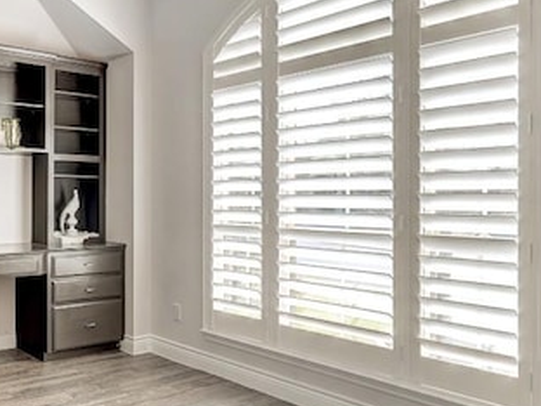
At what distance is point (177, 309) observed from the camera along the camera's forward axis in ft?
14.9

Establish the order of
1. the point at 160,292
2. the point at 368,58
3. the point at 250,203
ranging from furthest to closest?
the point at 160,292
the point at 250,203
the point at 368,58

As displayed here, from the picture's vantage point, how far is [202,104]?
4274 mm

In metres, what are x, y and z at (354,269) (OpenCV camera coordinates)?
(0.44, 0.37, 3.38)

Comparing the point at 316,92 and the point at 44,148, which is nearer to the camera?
the point at 316,92

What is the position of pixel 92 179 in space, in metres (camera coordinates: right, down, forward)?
(-1.57, -0.20, 4.90)

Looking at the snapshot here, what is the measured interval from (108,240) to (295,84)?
2204mm

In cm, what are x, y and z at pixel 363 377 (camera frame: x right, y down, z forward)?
(49, 96, 338)

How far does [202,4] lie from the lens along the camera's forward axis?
4.31 m

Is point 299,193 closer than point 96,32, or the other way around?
point 299,193

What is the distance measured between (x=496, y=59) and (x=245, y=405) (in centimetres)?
236

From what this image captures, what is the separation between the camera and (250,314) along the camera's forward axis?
3981 millimetres

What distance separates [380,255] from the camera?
10.8ft

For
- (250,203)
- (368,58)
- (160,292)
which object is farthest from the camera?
(160,292)

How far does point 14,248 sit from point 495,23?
11.3ft

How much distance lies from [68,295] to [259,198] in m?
1.72

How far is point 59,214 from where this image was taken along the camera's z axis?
475cm

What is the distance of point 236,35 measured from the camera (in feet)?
13.3

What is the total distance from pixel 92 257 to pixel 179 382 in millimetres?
1227

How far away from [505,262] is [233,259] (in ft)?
5.88

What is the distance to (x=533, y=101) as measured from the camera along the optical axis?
278 centimetres

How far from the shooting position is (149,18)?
4742mm

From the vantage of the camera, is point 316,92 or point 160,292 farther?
point 160,292
